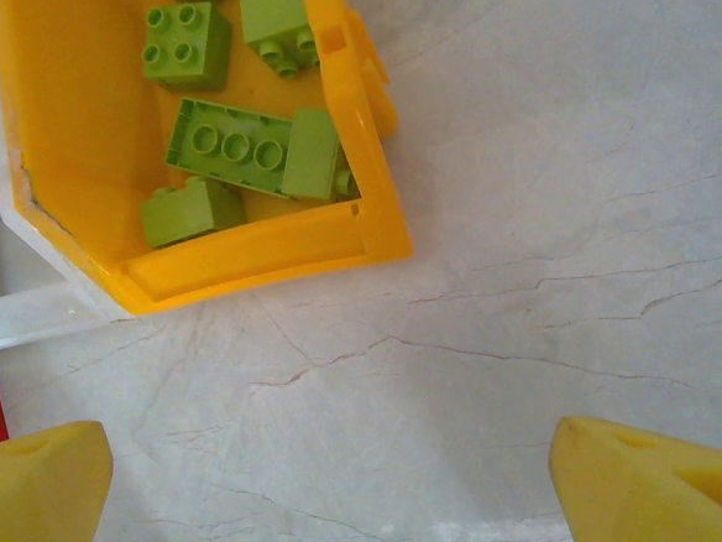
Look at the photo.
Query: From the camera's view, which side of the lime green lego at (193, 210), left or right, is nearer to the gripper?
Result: right
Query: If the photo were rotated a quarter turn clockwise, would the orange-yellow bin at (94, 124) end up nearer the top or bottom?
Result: top
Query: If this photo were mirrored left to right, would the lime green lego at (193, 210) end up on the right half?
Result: yes
